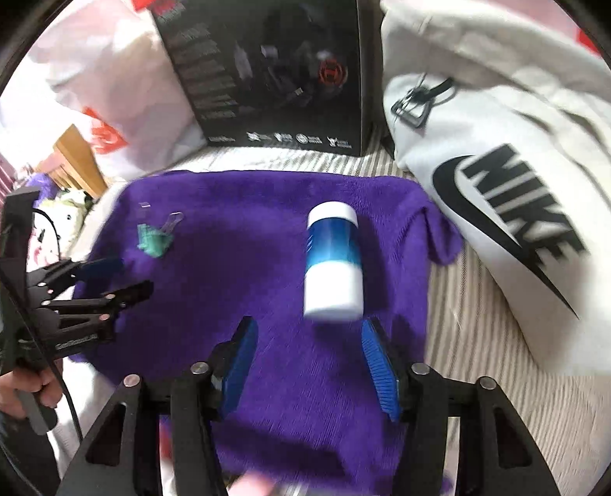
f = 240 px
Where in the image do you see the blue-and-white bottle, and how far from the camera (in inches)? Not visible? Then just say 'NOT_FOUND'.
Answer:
(332,261), 6 in
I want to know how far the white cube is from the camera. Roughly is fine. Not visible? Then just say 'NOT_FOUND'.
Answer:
NOT_FOUND
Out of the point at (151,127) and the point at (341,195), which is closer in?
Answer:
The point at (341,195)
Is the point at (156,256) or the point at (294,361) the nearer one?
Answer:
The point at (294,361)
